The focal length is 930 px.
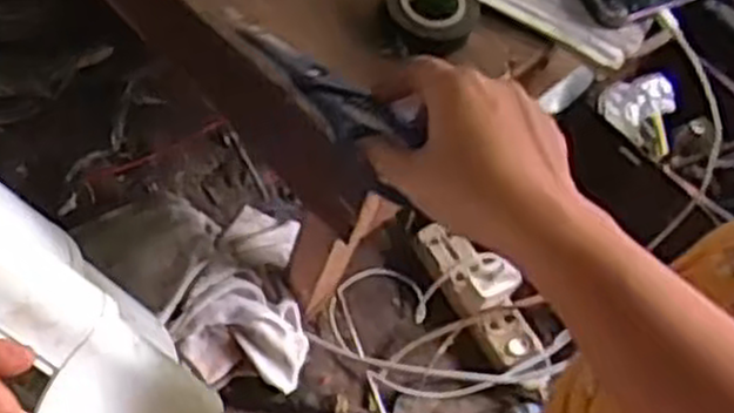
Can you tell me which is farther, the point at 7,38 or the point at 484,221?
the point at 7,38

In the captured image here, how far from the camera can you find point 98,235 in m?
0.824

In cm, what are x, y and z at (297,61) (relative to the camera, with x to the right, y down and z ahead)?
(-4.4, -8.8, 57.8)

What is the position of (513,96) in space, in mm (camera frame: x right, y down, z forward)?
(68, -53, 490)

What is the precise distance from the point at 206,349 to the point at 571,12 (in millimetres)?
386

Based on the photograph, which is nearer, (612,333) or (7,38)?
(612,333)

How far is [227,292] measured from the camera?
0.786m

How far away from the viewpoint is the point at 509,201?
0.445 m

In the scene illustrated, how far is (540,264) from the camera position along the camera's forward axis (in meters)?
0.436

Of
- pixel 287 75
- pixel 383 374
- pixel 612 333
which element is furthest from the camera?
pixel 383 374

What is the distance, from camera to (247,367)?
81.8 centimetres

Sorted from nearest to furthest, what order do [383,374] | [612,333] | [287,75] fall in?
[612,333], [287,75], [383,374]

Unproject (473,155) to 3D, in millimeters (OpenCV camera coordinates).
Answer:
(47, -23, 462)

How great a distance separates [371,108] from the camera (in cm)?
55.8

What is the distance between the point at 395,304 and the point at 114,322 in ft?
1.558

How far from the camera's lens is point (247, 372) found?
2.710ft

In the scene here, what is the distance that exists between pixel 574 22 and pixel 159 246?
0.373 meters

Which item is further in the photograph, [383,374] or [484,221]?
[383,374]

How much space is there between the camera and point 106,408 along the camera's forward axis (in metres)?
0.467

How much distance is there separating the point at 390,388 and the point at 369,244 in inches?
5.92

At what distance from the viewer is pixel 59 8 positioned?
0.993m

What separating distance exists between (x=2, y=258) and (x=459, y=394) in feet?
1.766

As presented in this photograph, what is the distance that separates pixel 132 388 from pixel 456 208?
187mm
